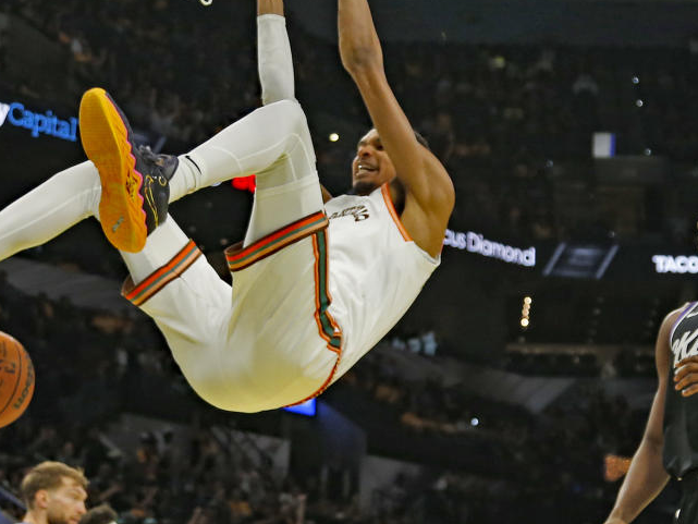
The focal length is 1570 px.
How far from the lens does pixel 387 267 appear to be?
5727mm

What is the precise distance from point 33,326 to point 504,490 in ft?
28.1

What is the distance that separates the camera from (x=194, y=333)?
215 inches

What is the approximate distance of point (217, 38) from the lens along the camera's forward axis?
25.8m

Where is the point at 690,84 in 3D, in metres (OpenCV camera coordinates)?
(6.20, -3.22, 28.27)

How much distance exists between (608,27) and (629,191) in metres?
3.05

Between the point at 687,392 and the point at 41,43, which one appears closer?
the point at 687,392

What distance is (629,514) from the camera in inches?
219

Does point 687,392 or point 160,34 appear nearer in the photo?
point 687,392

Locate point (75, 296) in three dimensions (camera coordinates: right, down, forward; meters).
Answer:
(-4.23, 0.54, 24.40)

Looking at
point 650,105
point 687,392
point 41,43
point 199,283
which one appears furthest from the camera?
point 650,105

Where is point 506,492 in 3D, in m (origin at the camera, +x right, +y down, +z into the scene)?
(2.61, 3.82, 26.01)

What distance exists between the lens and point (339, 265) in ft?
18.3

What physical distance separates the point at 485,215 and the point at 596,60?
140 inches

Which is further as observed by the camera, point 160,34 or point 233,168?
point 160,34

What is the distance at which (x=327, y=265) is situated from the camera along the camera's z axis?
530cm

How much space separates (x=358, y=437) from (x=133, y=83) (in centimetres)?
711

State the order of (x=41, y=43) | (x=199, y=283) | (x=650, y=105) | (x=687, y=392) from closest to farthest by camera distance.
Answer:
(x=687, y=392), (x=199, y=283), (x=41, y=43), (x=650, y=105)

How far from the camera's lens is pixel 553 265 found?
27653mm

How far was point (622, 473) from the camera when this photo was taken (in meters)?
5.63

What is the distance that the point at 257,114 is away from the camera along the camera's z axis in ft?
16.8

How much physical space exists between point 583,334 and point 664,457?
78.2ft

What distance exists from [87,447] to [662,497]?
963 centimetres
